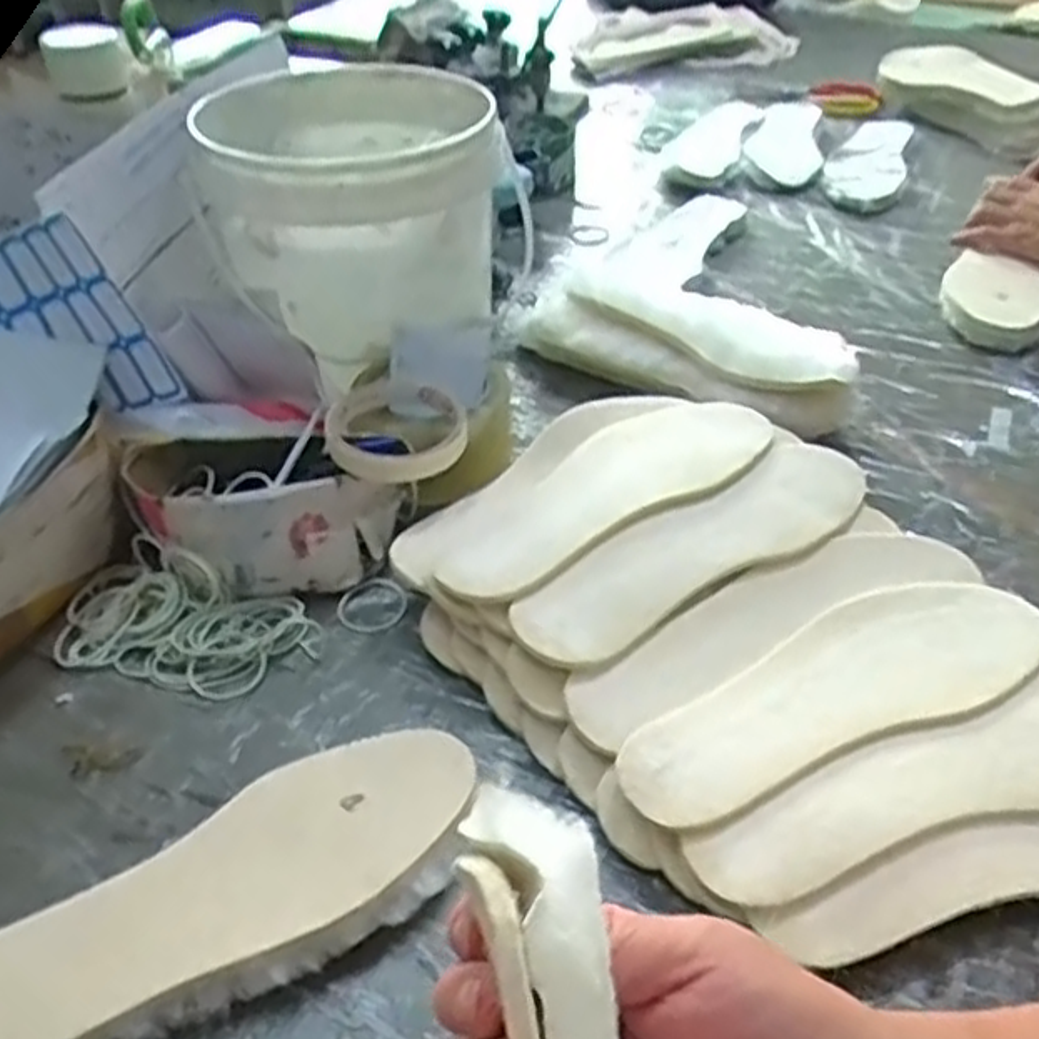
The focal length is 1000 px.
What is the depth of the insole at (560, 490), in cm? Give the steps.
Opposite edges: (411, 585), (742, 406)
Actual size ≈ 23.1 cm
Apparent size = √((742 - 411)² + (585 - 406)²) = 376 px
Depth = focal length × actual size / apparent size = 1000 × 23.1 / 376 = 61.4 cm
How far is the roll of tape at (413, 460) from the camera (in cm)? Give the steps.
Opposite edges: (324, 429), (468, 429)
Actual size ≈ 9.0 cm
Apparent size = 468 - 324 = 144 px
Depth = focal length × actual size / apparent size = 1000 × 9.0 / 144 = 62.5 cm
